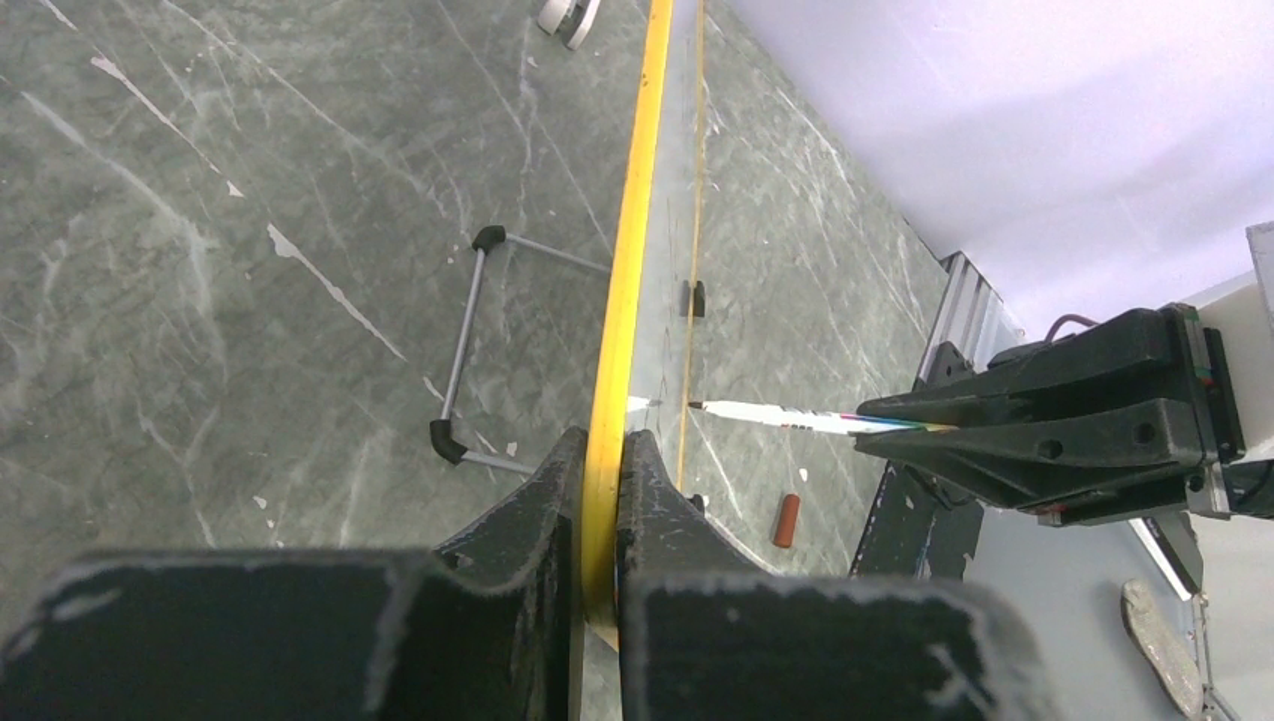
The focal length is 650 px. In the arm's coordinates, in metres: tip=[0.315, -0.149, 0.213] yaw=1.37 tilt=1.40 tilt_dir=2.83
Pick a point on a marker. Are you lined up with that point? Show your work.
Marker: at (842, 424)
Spot straight below the gripper: (382, 568)
Error right in the picture ~ 0.161 m
Error up in the picture ~ 0.061 m
Picture right, in the arm's axes = (cos(yaw), sin(yaw)) = (cos(1.37), sin(1.37)) = (0.199, 0.980)
Picture up, in the arm's axes = (-sin(yaw), cos(yaw)) = (-0.980, 0.199)
Move = error right * picture right + error up * picture up = 0.161 * (0.199, 0.980) + 0.061 * (-0.980, 0.199) = (-0.028, 0.170) m
Target = tip + move = (0.315, -0.149) + (-0.028, 0.170) = (0.287, 0.021) m
Length of the move = sqrt((-0.028)**2 + 0.170**2) = 0.172 m
Lined up (within 0.02 m)? 0.172 >= 0.02, so no
